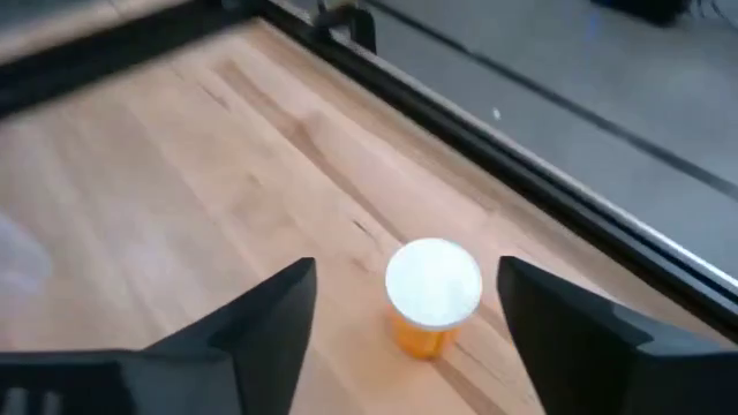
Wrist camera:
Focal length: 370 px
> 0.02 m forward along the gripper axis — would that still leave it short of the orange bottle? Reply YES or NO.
YES
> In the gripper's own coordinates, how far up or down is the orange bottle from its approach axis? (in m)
0.041 m down
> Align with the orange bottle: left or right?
Right
